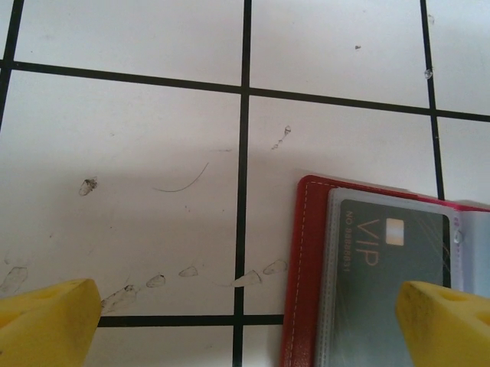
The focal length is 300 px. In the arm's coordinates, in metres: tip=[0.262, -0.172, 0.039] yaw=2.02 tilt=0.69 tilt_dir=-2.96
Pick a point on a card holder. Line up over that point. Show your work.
Card holder: pixel (306, 275)
Going straight down, the gripper lands at: (231, 283)
Error right in the image ~ 0.029 m
Error up in the image ~ 0.003 m
Image right, in the arm's axes = (cos(yaw), sin(yaw)) = (cos(2.02), sin(2.02)) = (-0.434, 0.901)
Image up, in the arm's axes = (-sin(yaw), cos(yaw)) = (-0.901, -0.434)
Move = error right * image right + error up * image up = 0.029 * (-0.434, 0.901) + 0.003 * (-0.901, -0.434) = (-0.015, 0.025) m
Target = tip + move = (0.262, -0.172) + (-0.015, 0.025) = (0.247, -0.147) m
Distance to move = sqrt((-0.015)**2 + 0.025**2) = 0.029 m
Lined up already (within 0.02 m)? 0.029 >= 0.02, so no
